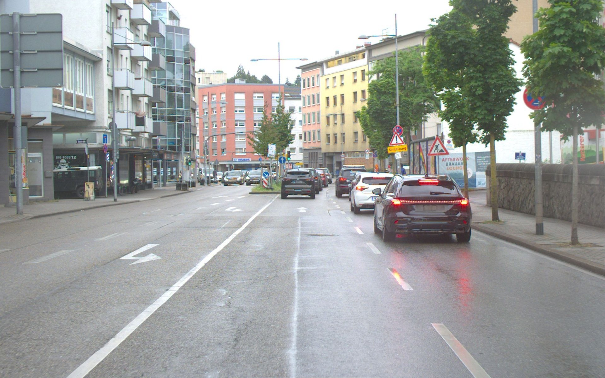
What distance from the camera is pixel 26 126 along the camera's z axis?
5079 centimetres

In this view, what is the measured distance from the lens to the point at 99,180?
6460 cm

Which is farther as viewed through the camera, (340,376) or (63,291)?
(63,291)

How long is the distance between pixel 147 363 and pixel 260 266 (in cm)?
895

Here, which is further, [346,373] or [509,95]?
[509,95]

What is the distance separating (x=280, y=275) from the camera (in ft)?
53.0

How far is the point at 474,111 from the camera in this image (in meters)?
33.6

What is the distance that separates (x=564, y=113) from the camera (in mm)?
20223

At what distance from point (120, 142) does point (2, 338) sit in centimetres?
6125

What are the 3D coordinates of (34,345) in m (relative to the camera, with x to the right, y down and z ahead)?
(-2.33, 1.40, 9.45)

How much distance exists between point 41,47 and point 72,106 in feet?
61.3

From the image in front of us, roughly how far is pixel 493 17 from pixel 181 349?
20.0 metres

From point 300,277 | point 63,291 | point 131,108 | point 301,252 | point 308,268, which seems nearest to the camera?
point 63,291

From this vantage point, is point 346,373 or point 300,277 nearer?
point 346,373

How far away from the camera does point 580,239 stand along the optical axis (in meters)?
22.8

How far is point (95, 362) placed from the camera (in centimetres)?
869

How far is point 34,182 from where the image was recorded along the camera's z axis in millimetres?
52291

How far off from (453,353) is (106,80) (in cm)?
6318

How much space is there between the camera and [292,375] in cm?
835

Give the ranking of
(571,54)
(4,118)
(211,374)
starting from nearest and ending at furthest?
(211,374) < (571,54) < (4,118)

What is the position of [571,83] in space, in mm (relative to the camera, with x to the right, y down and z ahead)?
(4912, -1824, 19552)

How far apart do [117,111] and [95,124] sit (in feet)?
5.78

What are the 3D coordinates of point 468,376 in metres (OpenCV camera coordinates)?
(1.31, 1.48, 8.41)
